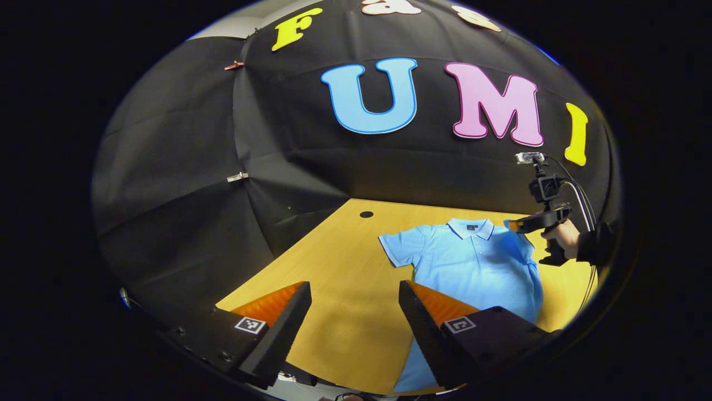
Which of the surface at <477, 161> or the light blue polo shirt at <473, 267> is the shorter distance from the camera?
The light blue polo shirt at <473, 267>, I think.
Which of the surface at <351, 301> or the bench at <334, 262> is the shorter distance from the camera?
The surface at <351, 301>, I think.
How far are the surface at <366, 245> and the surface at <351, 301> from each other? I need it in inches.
It comes to 8.2in.
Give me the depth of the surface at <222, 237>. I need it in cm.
It's roughly 59.7cm from the lens.
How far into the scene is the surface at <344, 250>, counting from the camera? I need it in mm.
Close to 491mm.
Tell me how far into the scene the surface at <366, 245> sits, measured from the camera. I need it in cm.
Somewhere near 50.4cm.
